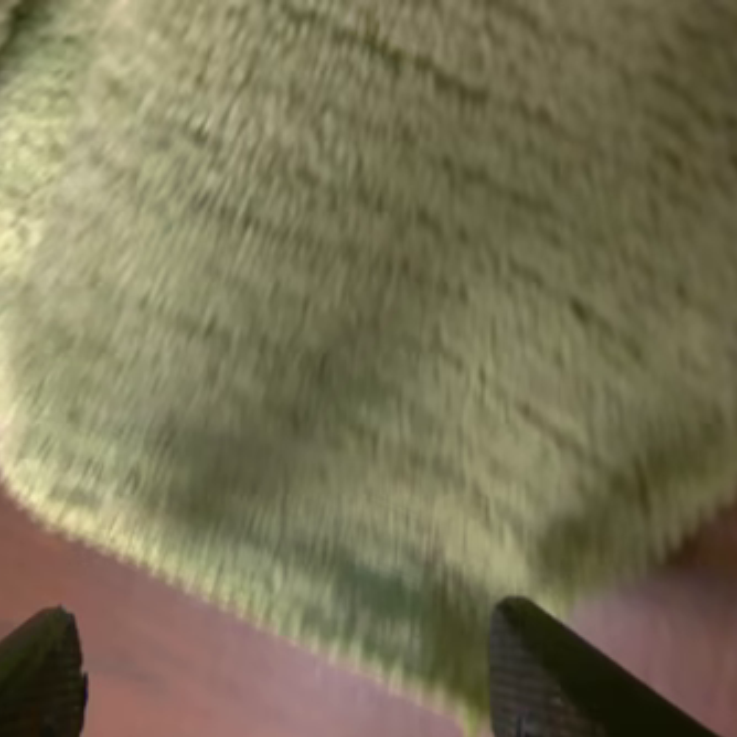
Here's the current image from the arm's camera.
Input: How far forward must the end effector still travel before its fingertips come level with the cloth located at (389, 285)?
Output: 17 mm
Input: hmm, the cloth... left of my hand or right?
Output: Right
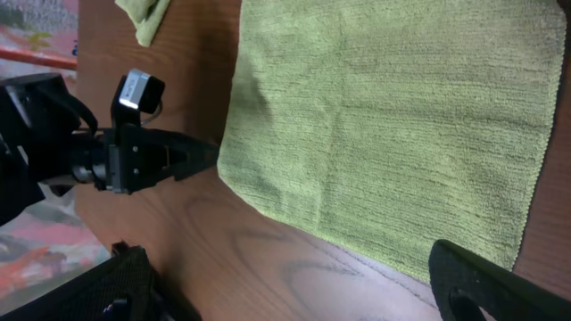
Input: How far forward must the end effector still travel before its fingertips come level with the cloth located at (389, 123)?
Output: 163 mm
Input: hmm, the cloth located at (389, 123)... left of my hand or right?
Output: Right
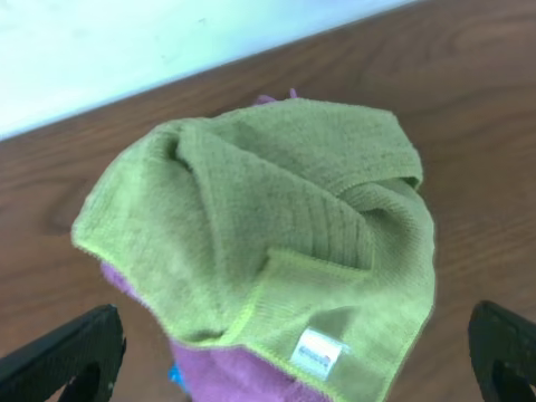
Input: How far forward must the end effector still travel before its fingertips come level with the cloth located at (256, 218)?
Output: 66 mm
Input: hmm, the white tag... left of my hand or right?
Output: Right
